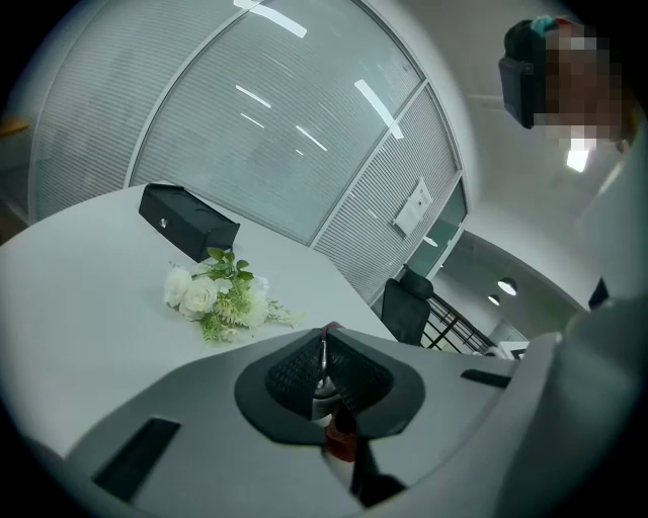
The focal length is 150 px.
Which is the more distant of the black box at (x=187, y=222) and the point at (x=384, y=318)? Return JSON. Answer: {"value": "point at (x=384, y=318)"}
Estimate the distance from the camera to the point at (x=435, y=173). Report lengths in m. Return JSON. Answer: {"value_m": 1.166}
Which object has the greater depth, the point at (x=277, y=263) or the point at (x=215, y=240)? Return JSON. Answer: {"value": "point at (x=277, y=263)"}
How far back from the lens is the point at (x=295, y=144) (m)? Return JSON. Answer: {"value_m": 0.670}
